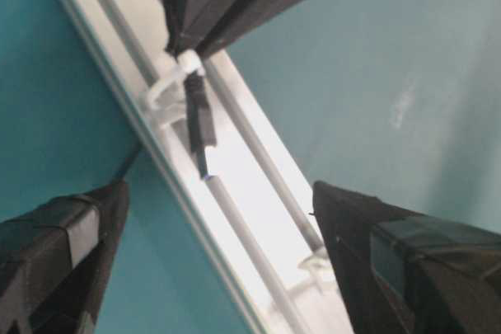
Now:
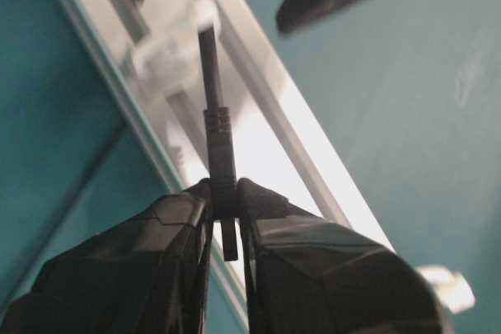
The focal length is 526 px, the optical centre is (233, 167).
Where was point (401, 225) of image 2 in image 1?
hidden
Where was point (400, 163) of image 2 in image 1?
[348, 171]
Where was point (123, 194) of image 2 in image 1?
[139, 195]
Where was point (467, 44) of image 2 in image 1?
[401, 80]
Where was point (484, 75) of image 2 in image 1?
[415, 103]
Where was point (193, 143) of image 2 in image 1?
[189, 156]
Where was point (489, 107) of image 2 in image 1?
[419, 128]
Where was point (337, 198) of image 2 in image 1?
[294, 194]
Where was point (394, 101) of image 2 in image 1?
[343, 124]
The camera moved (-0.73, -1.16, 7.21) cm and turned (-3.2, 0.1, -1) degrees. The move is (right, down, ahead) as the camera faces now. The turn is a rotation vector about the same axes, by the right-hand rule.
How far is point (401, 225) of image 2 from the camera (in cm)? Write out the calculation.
Same point in image 1: hidden, so can't triangulate
Depth ≈ 22.1 cm
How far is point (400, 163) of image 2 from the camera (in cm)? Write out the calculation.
Same point in image 1: (348, 171)
Lens distortion: small
Without the rotation = (348, 171) rotated by (3.2, -0.1, 1) degrees = (347, 144)
Parallax in x = 347 − 400 = -53 px
Pixels from centre = 347 − 233 = 114 px
Depth = (focal length × move right − pixels from centre × move ahead) / parallax = (526 × (-0.73) − 114 × 7.21) / (-53) = (-383.98 − 821.94) / (-53) = -1205.92 / (-53) = 22.8 cm
